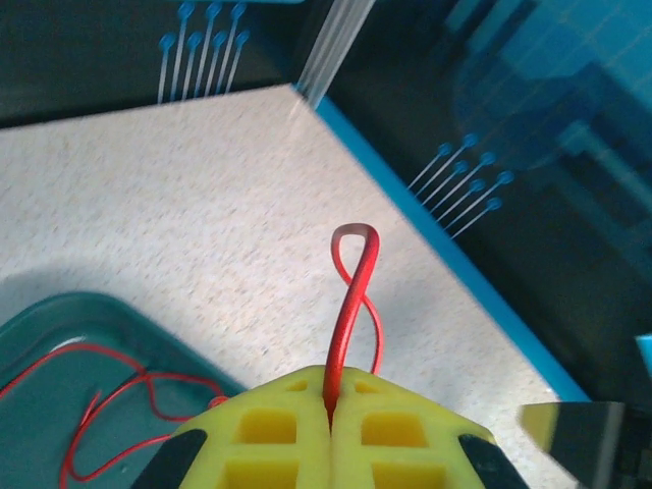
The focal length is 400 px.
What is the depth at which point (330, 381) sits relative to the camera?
7.7cm

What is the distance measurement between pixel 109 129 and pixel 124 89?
0.180 feet

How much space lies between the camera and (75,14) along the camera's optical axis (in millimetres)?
377

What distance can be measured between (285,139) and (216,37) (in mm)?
162

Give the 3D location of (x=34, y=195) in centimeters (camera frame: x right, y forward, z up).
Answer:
(-28.9, 38.9, 4.8)

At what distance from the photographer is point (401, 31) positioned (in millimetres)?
576

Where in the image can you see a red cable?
(351, 295)

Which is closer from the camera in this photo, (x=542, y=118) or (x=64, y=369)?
(x=64, y=369)

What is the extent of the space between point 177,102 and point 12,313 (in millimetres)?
339

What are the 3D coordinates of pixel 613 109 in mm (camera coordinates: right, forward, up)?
(327, 446, 153)

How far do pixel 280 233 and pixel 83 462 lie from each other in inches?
11.63

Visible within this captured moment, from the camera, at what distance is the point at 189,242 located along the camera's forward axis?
0.435m

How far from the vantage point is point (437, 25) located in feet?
1.775

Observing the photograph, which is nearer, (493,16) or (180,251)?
(180,251)

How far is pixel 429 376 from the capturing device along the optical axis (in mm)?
478

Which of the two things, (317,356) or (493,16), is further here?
(493,16)

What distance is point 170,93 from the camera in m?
0.530

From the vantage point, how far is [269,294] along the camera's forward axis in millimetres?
443
